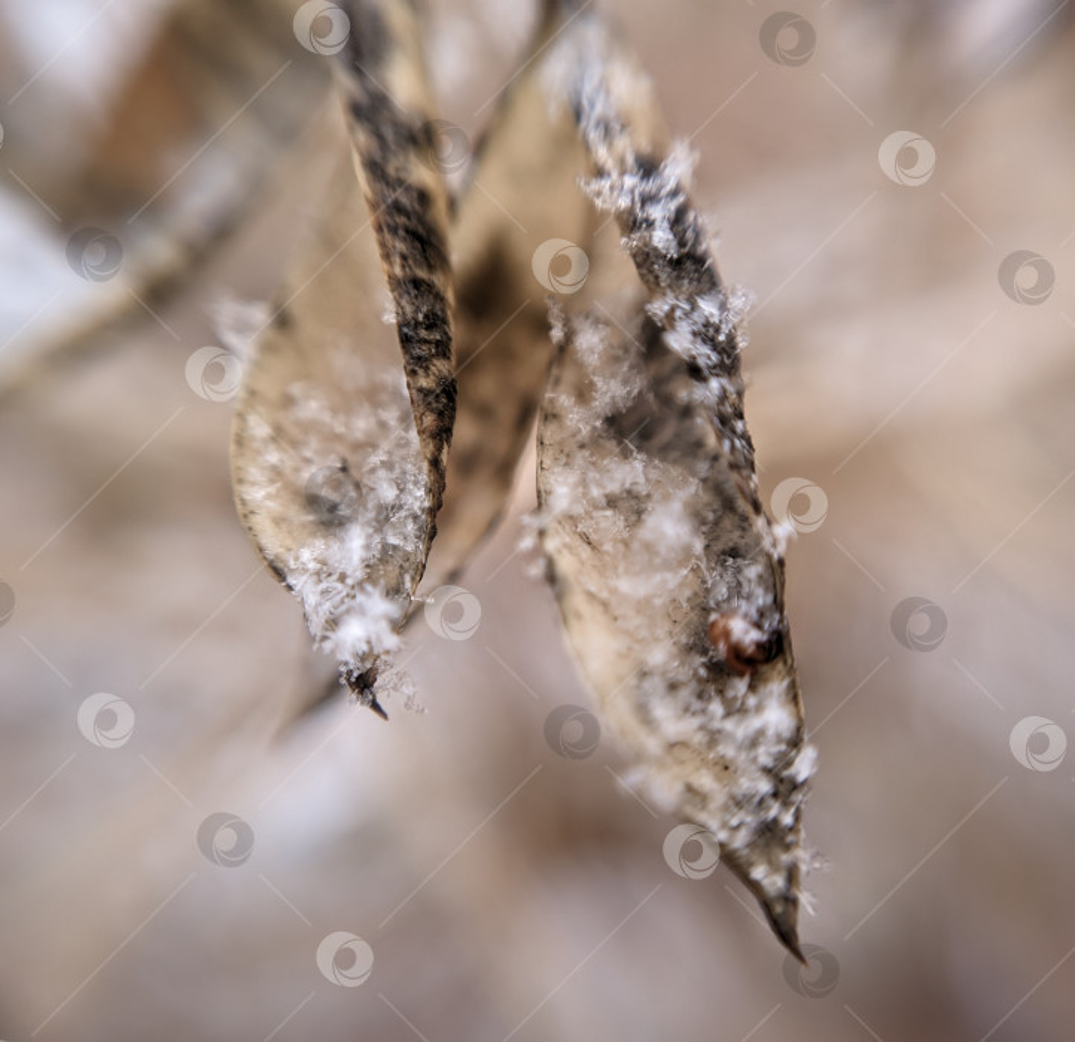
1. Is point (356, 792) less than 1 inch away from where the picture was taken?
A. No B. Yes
A. No
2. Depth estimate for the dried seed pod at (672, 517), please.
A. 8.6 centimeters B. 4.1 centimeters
B. 4.1 centimeters
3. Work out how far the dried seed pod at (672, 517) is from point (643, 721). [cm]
0.9 centimeters
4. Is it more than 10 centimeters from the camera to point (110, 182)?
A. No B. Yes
A. No
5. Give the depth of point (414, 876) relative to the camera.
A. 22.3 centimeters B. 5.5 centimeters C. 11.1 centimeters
B. 5.5 centimeters
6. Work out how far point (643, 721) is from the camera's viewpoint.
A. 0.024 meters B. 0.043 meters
B. 0.043 meters
